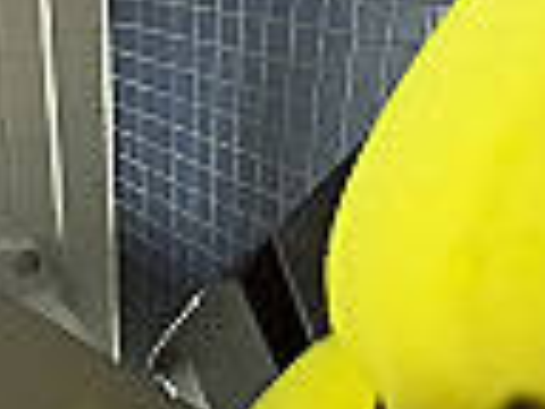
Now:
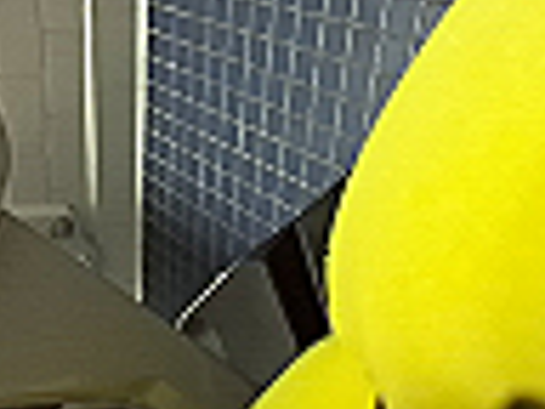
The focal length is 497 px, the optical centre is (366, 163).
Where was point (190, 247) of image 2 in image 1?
[168, 274]
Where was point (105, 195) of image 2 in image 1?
[72, 226]
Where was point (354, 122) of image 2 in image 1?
[331, 130]
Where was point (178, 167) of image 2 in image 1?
[149, 190]
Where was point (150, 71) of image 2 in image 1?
[116, 92]
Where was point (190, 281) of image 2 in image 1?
[166, 310]
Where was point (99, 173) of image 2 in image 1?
[65, 202]
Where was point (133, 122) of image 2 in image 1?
[102, 147]
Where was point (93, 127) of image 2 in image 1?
[58, 154]
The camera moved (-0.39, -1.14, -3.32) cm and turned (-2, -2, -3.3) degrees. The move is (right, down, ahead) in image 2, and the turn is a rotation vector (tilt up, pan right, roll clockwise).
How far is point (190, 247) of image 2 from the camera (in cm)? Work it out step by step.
Same point in image 1: (168, 274)
Lens distortion: small
Without the rotation = (168, 274) rotated by (2, 2, 3.3) degrees = (184, 244)
Parallax in x = 184 − 190 = -6 px, too small to triangulate
Depth by eye ≈ 104.3 cm
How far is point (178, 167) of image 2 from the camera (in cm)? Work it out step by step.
Same point in image 1: (149, 190)
Lens distortion: small
Without the rotation = (149, 190) rotated by (2, 2, 3.3) degrees = (169, 161)
Parallax in x = 169 − 178 = -9 px, too small to triangulate
Depth by eye ≈ 101.7 cm
